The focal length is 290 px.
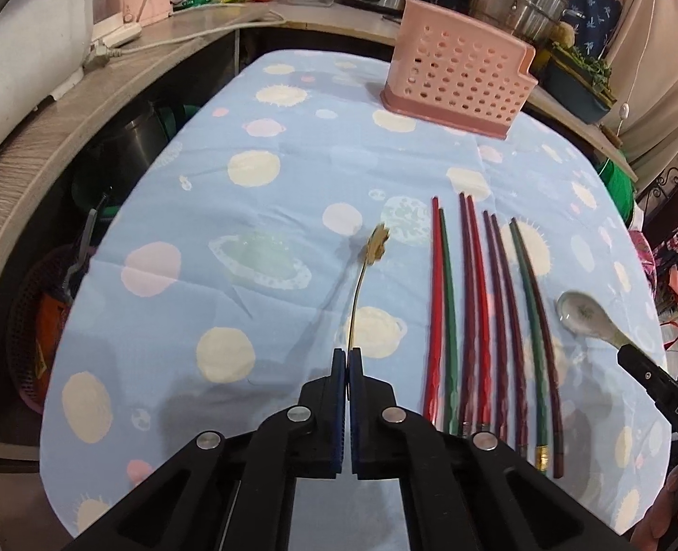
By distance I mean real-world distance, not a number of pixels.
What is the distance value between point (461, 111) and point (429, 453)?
37.1 cm

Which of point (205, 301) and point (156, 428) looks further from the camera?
point (205, 301)

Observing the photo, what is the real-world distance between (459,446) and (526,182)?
13.22 inches

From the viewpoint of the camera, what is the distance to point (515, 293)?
211mm

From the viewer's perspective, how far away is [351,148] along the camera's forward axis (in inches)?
10.33

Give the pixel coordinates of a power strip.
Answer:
(117, 35)

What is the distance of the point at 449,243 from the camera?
0.731 feet

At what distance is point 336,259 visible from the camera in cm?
20.0

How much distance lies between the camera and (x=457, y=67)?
0.249 meters

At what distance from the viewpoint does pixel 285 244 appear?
0.200 meters

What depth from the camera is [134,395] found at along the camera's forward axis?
13.4cm

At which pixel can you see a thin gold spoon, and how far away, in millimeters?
(375,245), 200 millimeters

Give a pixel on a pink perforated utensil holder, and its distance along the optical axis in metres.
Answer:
(456, 82), 0.267 metres

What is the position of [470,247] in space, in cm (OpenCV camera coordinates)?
(10.8, -2.3, 22.3)

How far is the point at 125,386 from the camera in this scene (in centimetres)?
13.5

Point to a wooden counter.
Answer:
[36,128]

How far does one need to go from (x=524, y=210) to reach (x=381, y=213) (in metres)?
0.169

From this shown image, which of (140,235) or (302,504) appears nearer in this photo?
(302,504)

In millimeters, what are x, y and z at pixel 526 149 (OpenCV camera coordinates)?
(276, -189, 341)

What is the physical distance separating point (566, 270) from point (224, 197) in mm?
327

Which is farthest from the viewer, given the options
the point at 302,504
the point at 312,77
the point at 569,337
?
the point at 312,77
